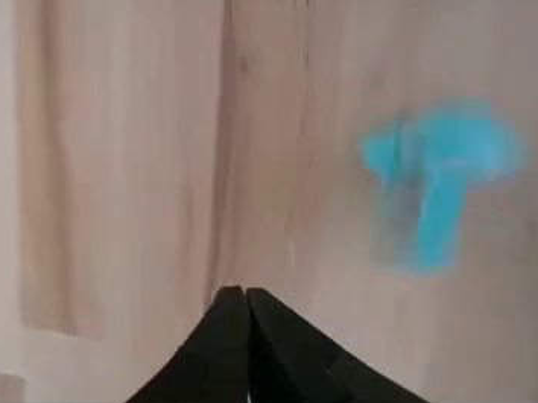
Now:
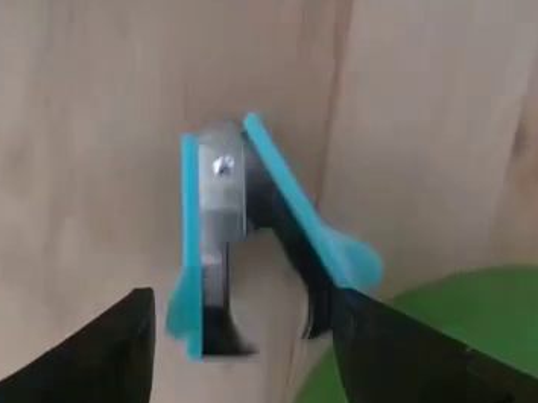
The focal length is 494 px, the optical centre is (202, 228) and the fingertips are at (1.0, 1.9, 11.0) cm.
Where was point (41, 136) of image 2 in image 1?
[397, 62]
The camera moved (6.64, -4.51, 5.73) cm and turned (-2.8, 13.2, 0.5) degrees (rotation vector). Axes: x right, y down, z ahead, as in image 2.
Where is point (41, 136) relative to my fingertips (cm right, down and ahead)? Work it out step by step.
Same point in image 1: (397, 62)
Lens distortion: small
Corrected for the turn = (397, 62) rotated by (2.8, -13.2, -0.5) degrees = (275, 44)
Shift in x = 275 − 41 = 234 px
Pixels from centre = 275 − 202 = 73 px
Depth = (focal length × move right − pixels from centre × move ahead) / shift = (494 × 6.64 − 73 × 5.73) / 234 = (3280.16 − 418.29) / 234 = 2861.87 / 234 = 12.2 cm
Right of the camera = (x − centre x) × depth / focal length = (41 − 202) × 12.2 / 494 = -4.0 cm
Down from the camera = (y − centre y) × depth / focal length = (136 − 228) × 12.2 / 494 = -2.3 cm
From the fingertips = (right, down, depth) − fingertips = (-4.0, -2.3, 12.2) − (1.0, 1.9, 11.0) = (-5.0, -4.2, 1.2) cm
Between the fingers? no
